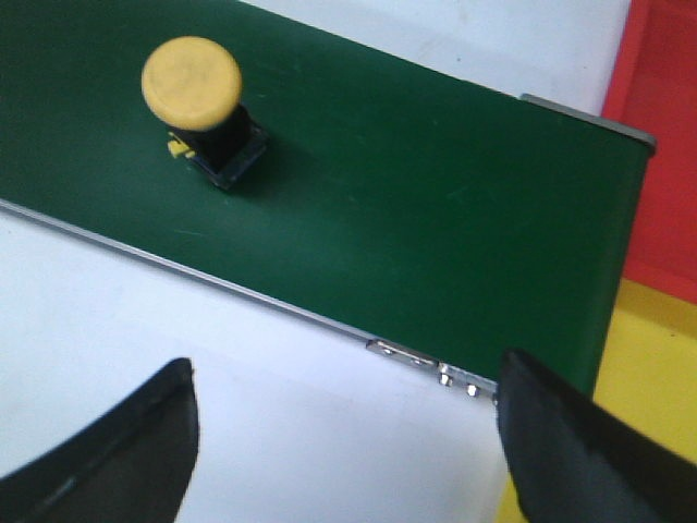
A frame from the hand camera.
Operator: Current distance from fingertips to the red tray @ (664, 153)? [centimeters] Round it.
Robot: 34
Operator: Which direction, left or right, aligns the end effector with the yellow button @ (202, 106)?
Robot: left
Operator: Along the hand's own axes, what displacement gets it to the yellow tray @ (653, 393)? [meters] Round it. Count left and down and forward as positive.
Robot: -0.18, 0.13, 0.18
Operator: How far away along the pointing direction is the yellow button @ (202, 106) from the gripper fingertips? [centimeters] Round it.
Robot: 11
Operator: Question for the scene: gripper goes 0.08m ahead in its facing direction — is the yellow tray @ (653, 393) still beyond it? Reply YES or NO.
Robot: YES
